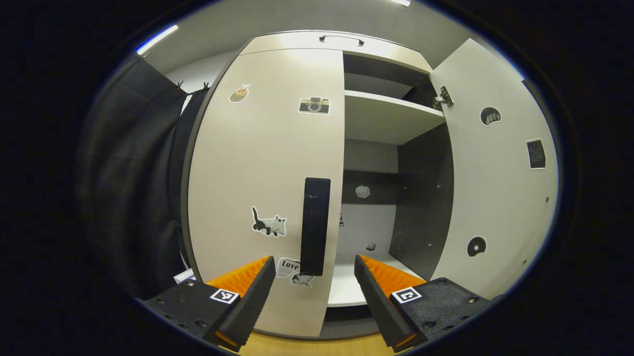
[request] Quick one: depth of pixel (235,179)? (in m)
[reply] Looks like 0.228 m.
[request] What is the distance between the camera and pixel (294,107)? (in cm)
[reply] Its depth is about 24.2 cm.
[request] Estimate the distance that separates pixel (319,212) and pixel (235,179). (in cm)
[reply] Estimated: 14.1 cm.
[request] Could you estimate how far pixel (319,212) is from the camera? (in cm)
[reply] Somewhere near 19.1 cm.
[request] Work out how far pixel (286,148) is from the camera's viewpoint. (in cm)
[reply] That's 23.5 cm.
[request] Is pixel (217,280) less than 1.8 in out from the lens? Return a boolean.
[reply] false
